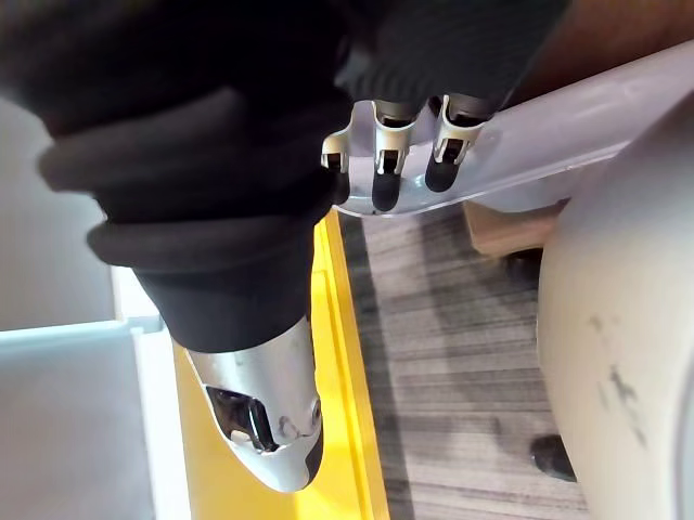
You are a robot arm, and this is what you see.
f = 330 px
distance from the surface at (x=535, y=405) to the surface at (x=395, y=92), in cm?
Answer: approximately 65.1cm
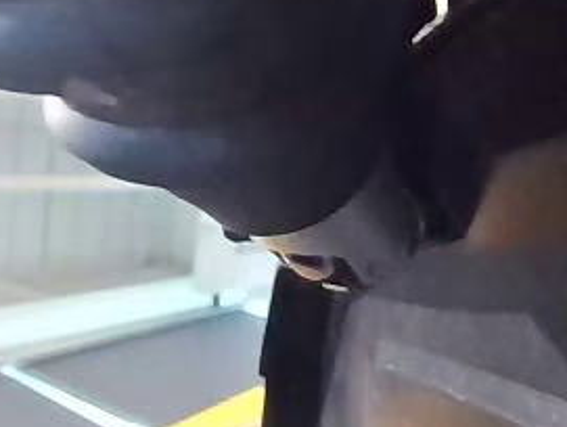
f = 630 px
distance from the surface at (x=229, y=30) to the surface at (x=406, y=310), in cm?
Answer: approximately 8.4cm
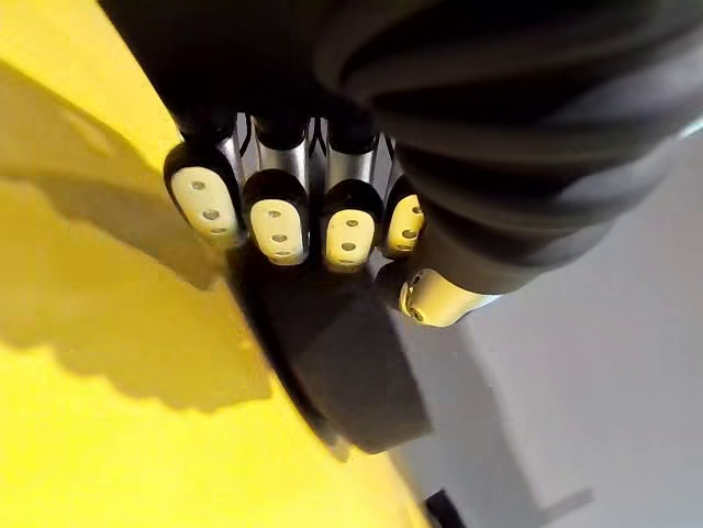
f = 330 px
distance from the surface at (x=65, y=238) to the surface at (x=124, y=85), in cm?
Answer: approximately 8.1cm
